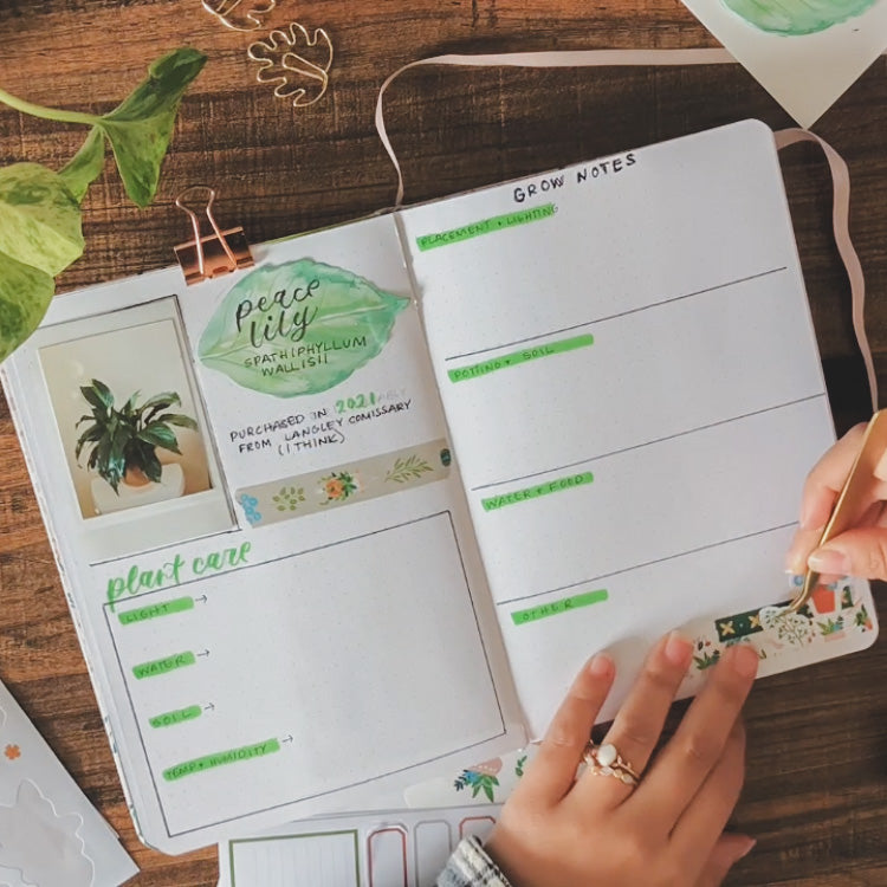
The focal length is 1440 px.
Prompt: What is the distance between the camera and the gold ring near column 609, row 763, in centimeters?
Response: 54.7 cm

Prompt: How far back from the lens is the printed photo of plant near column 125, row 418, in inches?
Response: 20.7 in

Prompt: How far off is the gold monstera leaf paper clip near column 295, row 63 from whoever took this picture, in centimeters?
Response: 54.2 cm

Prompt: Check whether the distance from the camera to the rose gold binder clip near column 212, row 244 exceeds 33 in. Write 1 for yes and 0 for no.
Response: 0

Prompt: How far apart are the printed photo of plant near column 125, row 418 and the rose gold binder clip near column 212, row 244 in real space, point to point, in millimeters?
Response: 71 mm

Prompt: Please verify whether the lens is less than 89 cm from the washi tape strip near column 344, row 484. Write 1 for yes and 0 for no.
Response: 1

